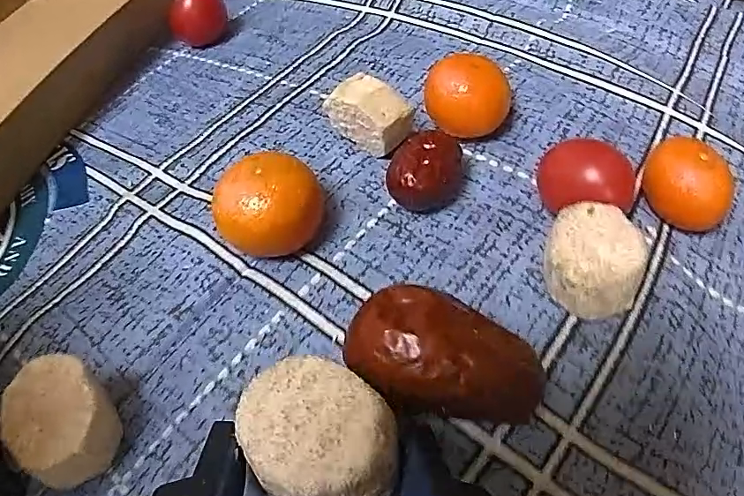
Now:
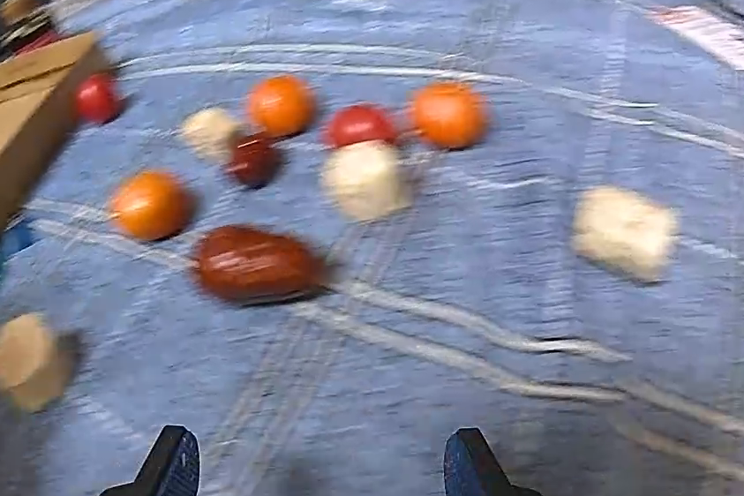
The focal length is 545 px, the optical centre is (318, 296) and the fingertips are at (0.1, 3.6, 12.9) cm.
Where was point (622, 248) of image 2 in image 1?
out of view
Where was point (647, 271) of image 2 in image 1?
out of view
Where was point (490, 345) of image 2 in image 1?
out of view
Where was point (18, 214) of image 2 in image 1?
[67, 150]
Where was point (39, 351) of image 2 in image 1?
[77, 423]
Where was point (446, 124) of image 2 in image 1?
[697, 205]
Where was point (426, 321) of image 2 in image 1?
out of view
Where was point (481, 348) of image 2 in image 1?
out of view
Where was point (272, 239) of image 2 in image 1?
[479, 330]
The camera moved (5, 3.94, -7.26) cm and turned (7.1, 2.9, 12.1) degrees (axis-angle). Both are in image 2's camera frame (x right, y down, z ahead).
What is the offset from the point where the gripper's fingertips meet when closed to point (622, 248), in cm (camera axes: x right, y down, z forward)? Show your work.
Same point in image 1: out of view, so can't triangulate
Depth ≈ 16.0 cm
Right of the camera ≈ 10.1 cm
Down from the camera ≈ -1.6 cm
From the fingertips = (right, down, depth) - fingertips = (10.1, -1.6, 16.0) - (0.1, 3.6, 12.9) = (10.0, -5.2, 3.1) cm
Between the fingers? no
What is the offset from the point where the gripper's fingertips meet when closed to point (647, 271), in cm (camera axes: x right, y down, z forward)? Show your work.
Same point in image 1: out of view, so can't triangulate
Depth ≈ 15.9 cm
Right of the camera ≈ 11.1 cm
Down from the camera ≈ -0.9 cm
From the fingertips = (right, down, depth) - fingertips = (11.1, -0.9, 15.9) - (0.1, 3.6, 12.9) = (11.0, -4.5, 3.0) cm
Between the fingers? no
